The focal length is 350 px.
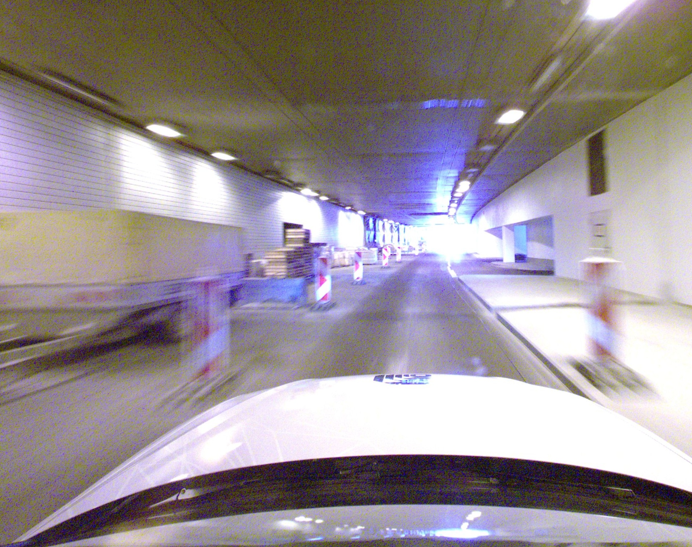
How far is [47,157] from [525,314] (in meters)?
9.21

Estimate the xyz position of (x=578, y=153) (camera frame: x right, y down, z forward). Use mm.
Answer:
(7092, -3582, 9522)

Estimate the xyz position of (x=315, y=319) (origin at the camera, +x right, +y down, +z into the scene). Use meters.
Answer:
(-0.55, 0.87, 7.30)

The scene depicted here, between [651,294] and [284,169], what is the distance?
40.9 ft

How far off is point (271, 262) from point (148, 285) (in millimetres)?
7679

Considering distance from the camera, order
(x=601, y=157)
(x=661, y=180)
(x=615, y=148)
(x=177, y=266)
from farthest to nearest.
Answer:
(x=601, y=157) > (x=615, y=148) > (x=661, y=180) > (x=177, y=266)

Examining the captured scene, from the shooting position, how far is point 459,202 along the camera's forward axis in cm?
2549

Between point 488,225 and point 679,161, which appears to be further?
point 488,225

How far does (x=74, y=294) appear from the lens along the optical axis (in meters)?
4.83

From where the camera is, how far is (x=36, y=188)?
700 centimetres

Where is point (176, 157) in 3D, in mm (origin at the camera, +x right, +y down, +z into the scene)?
(-4687, -3278, 10531)

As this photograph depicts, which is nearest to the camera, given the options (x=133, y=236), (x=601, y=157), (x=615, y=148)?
(x=133, y=236)

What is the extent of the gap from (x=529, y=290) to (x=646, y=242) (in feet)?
9.22

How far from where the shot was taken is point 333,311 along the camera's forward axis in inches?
316

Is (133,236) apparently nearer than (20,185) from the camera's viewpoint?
Yes

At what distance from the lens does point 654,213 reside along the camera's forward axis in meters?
6.47

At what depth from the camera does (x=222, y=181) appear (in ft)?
41.7

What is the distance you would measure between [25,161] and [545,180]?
14498 mm

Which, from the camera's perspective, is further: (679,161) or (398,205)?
(398,205)

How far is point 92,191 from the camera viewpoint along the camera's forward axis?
807 centimetres

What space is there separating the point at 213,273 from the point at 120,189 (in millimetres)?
4054

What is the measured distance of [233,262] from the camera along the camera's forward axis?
23.8 feet

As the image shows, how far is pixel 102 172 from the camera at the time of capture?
27.0 ft
